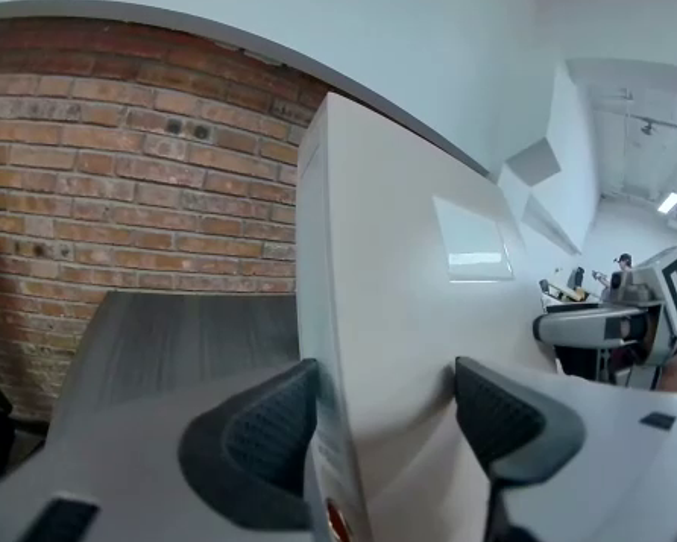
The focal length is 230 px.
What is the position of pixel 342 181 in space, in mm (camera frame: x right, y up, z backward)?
(1, 39, -96)

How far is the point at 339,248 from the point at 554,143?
1.230m

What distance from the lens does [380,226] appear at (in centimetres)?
9.6

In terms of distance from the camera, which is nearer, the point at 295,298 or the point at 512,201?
the point at 295,298

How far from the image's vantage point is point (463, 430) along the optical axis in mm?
75

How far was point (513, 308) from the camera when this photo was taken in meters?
0.116

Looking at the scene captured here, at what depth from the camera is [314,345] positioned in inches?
3.58

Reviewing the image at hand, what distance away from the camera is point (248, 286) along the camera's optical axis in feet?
2.384

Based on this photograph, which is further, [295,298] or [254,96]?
[295,298]

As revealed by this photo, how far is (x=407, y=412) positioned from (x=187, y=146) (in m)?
0.687

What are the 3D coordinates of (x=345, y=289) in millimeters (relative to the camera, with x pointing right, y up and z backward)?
(2, -7, -84)

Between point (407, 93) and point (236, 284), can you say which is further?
point (236, 284)

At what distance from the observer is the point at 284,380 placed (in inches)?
2.82

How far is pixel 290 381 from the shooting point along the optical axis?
72 millimetres

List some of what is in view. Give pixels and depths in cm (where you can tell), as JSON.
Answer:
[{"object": "folder", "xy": [384, 251], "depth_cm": 9.4}, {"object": "brick wall", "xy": [81, 161]}]

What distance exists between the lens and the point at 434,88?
54.8cm

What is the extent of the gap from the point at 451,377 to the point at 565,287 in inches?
176.09

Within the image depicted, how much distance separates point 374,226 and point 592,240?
19.948 ft
